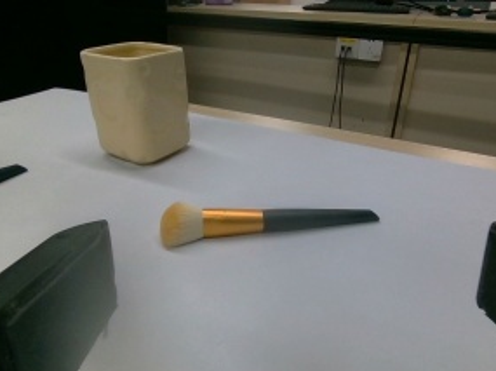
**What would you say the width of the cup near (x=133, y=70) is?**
about 99 mm

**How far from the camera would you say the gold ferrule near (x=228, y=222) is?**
about 286 mm

